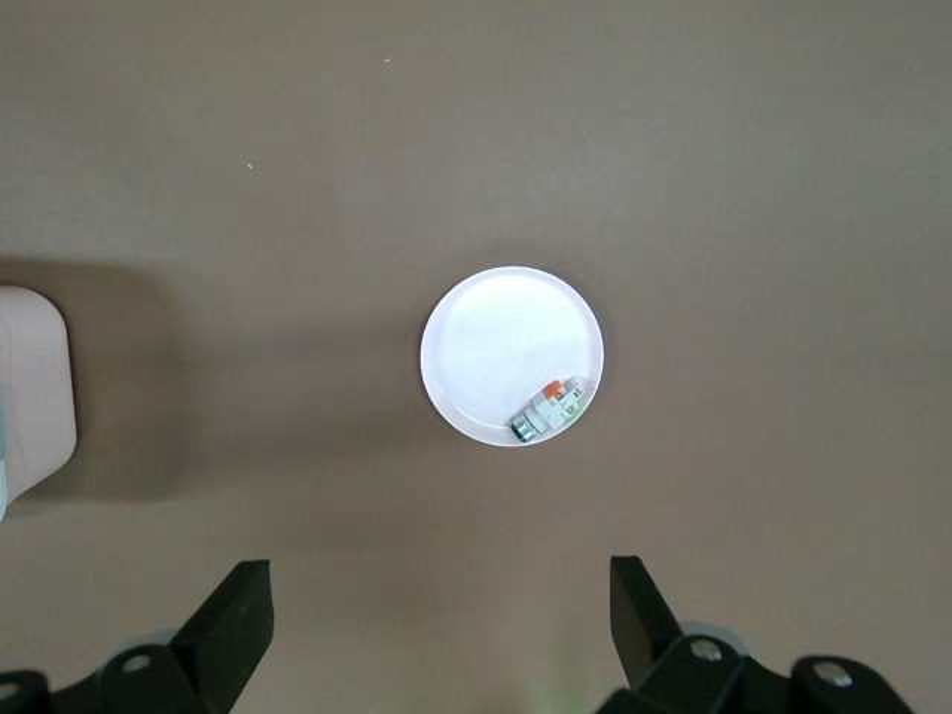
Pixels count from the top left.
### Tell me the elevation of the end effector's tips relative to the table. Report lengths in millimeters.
The tips are 438 mm up.

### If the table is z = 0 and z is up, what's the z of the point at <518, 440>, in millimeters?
Its height is 17 mm.

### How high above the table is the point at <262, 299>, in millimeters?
Its height is 0 mm.

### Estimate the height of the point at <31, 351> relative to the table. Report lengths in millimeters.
It's 69 mm up.

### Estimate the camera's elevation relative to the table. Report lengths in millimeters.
It's 588 mm up.

